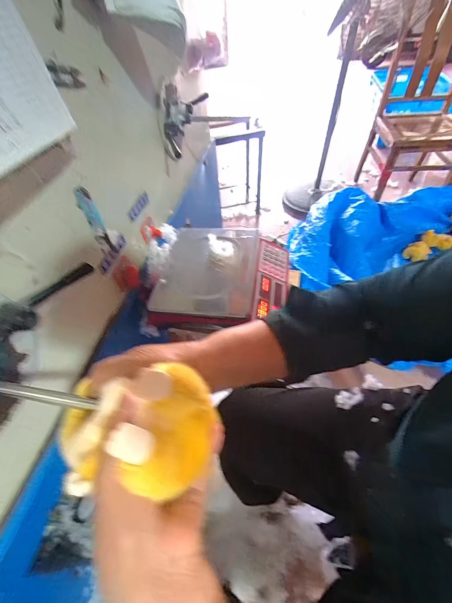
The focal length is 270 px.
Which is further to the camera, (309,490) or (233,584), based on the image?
(233,584)

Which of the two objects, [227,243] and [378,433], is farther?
[227,243]

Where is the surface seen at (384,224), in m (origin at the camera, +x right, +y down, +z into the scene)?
(0.834, -0.407, 1.423)

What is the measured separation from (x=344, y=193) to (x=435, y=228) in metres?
0.516

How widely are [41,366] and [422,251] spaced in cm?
157.8

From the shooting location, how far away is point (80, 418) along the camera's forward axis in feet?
0.800

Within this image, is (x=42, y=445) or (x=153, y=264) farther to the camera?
(x=153, y=264)

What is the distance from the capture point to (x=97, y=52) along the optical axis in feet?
1.423

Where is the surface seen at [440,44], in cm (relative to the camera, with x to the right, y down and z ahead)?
(114.3, -137.2, 144.0)

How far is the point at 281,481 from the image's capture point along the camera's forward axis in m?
0.432

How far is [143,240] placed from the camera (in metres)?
0.639

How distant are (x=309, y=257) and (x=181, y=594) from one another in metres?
1.162

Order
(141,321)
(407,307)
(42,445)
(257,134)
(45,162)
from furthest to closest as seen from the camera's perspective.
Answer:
1. (257,134)
2. (141,321)
3. (42,445)
4. (45,162)
5. (407,307)

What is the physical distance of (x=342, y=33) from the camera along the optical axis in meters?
1.205

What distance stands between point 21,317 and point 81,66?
1.284 feet

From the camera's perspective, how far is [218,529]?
630 millimetres

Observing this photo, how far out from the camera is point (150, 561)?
150 mm

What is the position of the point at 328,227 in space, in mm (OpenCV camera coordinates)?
(478, -346, 1254)

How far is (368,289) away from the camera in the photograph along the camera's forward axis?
0.953 ft

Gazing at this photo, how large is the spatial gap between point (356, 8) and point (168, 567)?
1.662 meters

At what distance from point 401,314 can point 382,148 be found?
1989 mm

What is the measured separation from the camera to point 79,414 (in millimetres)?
249

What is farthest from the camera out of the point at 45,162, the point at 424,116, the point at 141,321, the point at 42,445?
the point at 424,116
